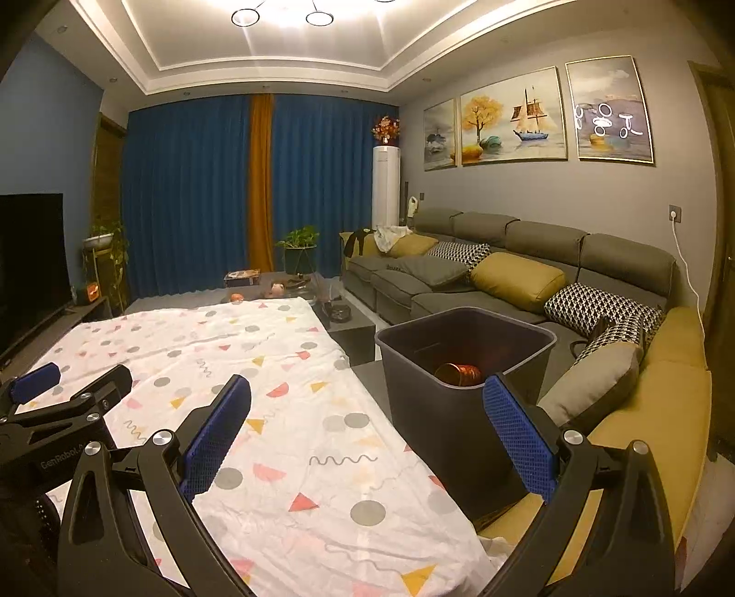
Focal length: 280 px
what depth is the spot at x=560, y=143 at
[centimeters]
Roughly 141 centimeters from the viewpoint.

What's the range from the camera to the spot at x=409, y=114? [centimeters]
It's roughly 305 centimeters from the lens.

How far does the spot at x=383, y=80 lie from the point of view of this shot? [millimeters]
It's about 2669 millimeters away.

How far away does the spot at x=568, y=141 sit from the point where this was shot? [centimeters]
That's 134 centimeters.

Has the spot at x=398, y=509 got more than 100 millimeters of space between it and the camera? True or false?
True

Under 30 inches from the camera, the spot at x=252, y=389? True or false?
True

